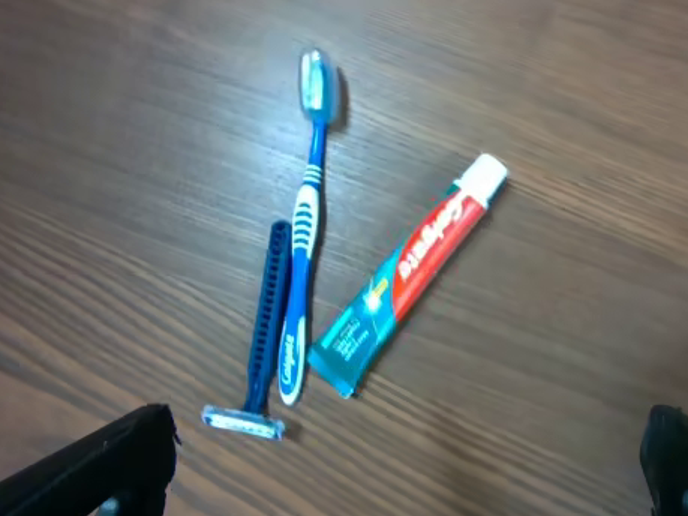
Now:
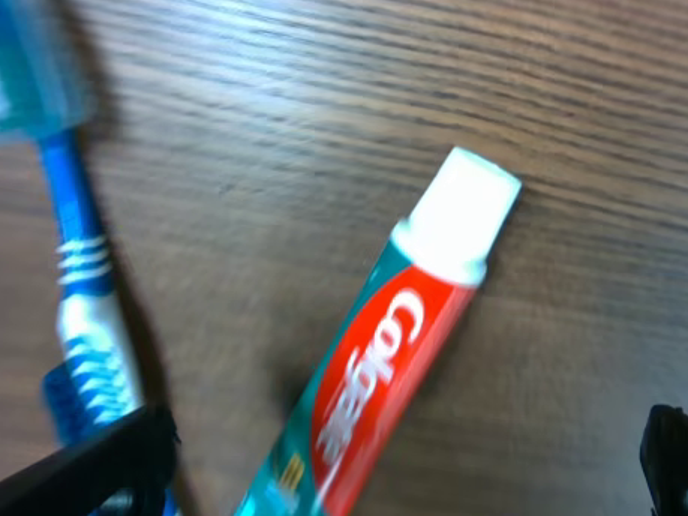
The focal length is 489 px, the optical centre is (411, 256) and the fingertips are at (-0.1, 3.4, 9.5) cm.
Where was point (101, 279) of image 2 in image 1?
[317, 183]
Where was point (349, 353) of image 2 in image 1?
[426, 226]
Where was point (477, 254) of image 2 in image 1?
[486, 196]
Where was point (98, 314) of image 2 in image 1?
[313, 196]
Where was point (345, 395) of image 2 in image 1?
[419, 244]
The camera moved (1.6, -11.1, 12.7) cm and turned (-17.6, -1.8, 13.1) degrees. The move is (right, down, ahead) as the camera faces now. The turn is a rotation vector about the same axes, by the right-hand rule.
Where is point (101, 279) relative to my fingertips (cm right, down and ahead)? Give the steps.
Same point in image 1: (317, 183)
Lens distortion: small
Without the rotation = (317, 183) rotated by (17.6, 1.8, -13.1) degrees = (291, 44)
Shift in y = 44 - 279 = -235 px
Pixels from centre = 44 - 256 = -212 px
Depth = (focal length · move down - pixels from centre · move ahead) / shift = (489 · (-11.1) - (-212) · 12.7) / (-235) = (-5427.9 - (-2692.4)) / (-235) = -2735.5 / (-235) = 11.6 cm
Right of the camera = (x - centre x) · depth / focal length = (101 - 411) · 11.6 / 489 = -7.4 cm
Down from the camera = (y - centre y) · depth / focal length = (279 - 256) · 11.6 / 489 = 0.5 cm
Offset = (right, down, depth) - fingertips = (-7.4, 0.5, 11.6) - (-0.1, 3.4, 9.5) = (-7.3, -2.9, 2.1) cm
Would closing now pinch that exact spot? no
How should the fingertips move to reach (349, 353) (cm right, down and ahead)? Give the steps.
Same point in image 1: (426, 226)
Lens distortion: small
Without the rotation = (426, 226) rotated by (17.6, 1.8, -13.1) degrees = (417, 64)
Shift in y = 64 - 353 = -289 px
Pixels from centre = 64 - 256 = -192 px
Depth = (focal length · move down - pixels from centre · move ahead) / shift = (489 · (-11.1) - (-192) · 12.7) / (-289) = (-5427.9 - (-2438.4)) / (-289) = -2989.5 / (-289) = 10.3 cm
Right of the camera = (x - centre x) · depth / focal length = (349 - 411) · 10.3 / 489 = -1.3 cm
Down from the camera = (y - centre y) · depth / focal length = (353 - 256) · 10.3 / 489 = 2.0 cm
Offset = (right, down, depth) - fingertips = (-1.3, 2.0, 10.3) - (-0.1, 3.4, 9.5) = (-1.2, -1.4, 0.8) cm
Would closing now pinch that exact spot? maybe
